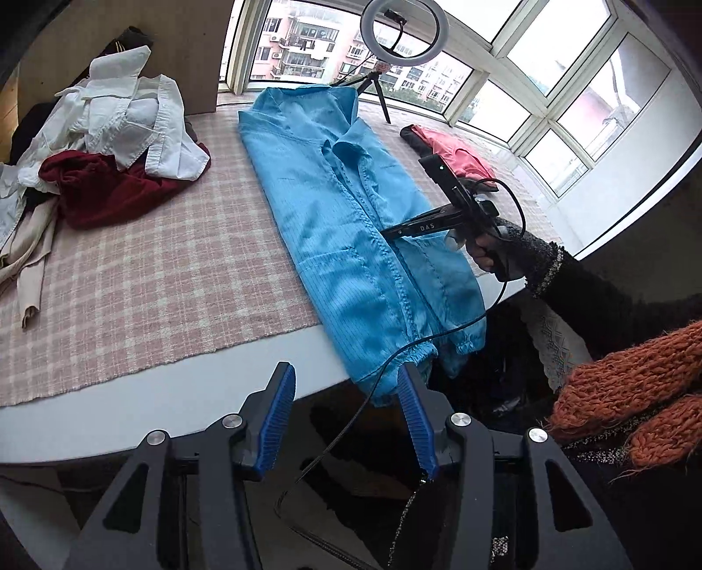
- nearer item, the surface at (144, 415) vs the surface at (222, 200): surface at (144, 415)
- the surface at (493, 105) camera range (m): 0.953
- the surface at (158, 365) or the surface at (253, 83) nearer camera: surface at (158, 365)
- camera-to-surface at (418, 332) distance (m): 0.349
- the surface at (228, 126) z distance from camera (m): 0.452
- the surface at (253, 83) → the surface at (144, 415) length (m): 0.828
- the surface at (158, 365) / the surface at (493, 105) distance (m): 1.585
